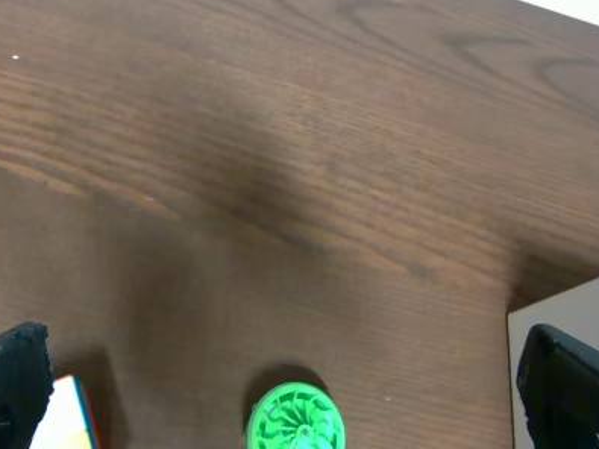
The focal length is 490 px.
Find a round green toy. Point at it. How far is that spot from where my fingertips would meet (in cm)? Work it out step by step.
Where the fingertips would meet: pixel (274, 351), depth ≈ 9.5 cm
Round green toy: pixel (296, 417), depth ≈ 25.7 cm
Ahead = object depth - fingertip depth = 25.7 - 9.5 = 16.2 cm
Right of the fingertips ≈ 1.0 cm
Down from the fingertips ≈ 9.2 cm
Total distance = sqrt(ahead^2 + right^2 + down^2) = sqrt(16.2^2 + 1.0^2 + 9.2^2) = 18.7 cm
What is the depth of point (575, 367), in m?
0.077
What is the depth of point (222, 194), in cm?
34.0
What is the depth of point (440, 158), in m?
0.402
